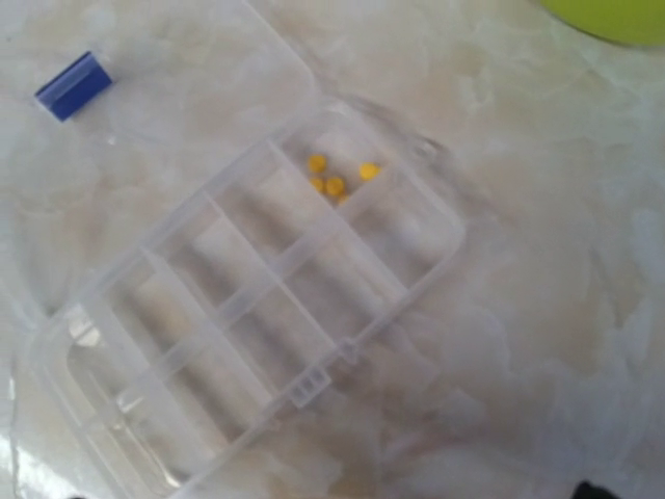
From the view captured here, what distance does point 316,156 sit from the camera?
0.572 ft

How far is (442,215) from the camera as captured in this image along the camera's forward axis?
6.60 inches

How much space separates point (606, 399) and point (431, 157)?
0.313 feet

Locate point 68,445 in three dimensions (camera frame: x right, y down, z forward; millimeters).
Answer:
(-86, 65, 159)

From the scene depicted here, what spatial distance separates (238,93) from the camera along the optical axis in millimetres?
185

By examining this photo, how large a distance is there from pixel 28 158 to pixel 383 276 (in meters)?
0.14

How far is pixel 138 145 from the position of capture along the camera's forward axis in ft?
0.60

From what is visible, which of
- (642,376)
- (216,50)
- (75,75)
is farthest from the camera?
(216,50)

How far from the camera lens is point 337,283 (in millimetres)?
165

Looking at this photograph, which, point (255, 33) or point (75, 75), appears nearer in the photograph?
point (75, 75)

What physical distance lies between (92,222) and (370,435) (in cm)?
11.8

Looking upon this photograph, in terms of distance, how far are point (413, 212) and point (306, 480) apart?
0.09m

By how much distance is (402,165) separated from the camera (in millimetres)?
173

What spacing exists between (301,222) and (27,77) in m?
0.14

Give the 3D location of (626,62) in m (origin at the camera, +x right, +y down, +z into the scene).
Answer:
(0.112, -0.070, 0.176)

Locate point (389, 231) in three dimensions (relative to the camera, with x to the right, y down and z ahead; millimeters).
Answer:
(20, -6, 168)

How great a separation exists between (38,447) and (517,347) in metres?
0.16

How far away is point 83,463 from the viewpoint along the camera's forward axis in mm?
157

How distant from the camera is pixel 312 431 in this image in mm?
154

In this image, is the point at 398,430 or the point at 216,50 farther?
the point at 216,50

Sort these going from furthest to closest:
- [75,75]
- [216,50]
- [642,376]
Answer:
[216,50] > [75,75] > [642,376]

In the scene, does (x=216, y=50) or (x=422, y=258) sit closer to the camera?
(x=422, y=258)

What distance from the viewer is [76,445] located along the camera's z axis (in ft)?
0.52
